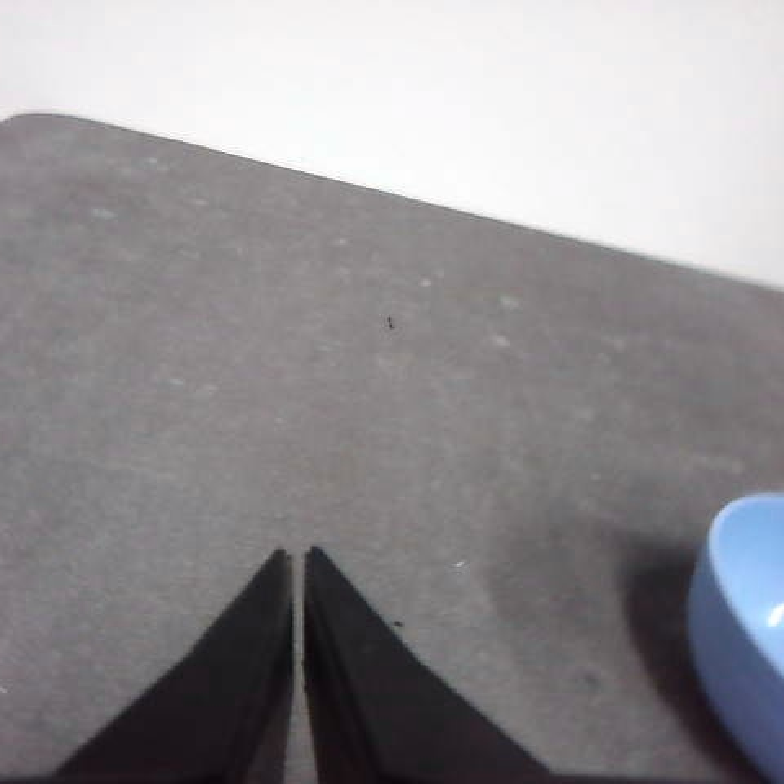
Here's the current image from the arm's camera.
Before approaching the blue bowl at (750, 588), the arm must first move 18 centimetres to the right and 11 centimetres down.
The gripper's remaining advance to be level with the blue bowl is 15 centimetres.
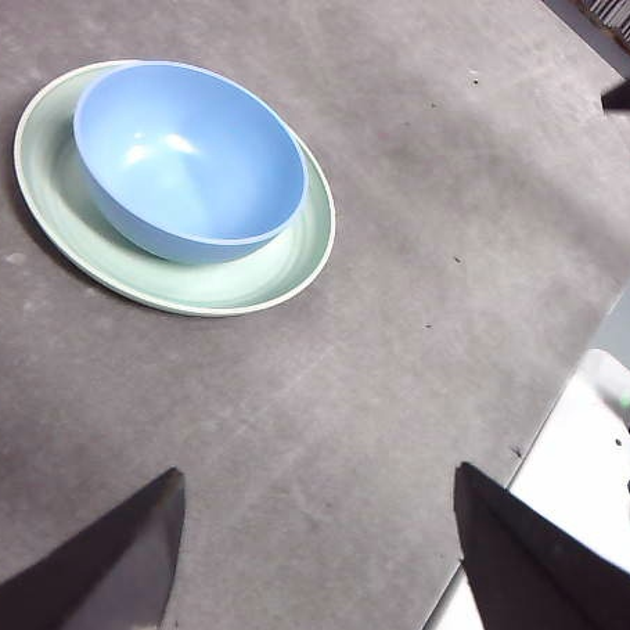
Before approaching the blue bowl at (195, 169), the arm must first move 9 centimetres to the left and 2 centimetres up.
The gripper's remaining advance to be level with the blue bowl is 34 centimetres.
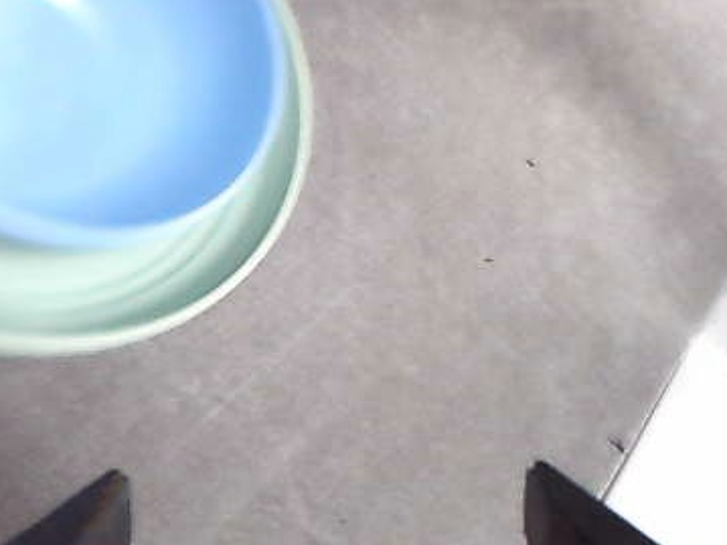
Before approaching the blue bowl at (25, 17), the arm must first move 11 centimetres to the left and 4 centimetres up.
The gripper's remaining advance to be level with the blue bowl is 23 centimetres.
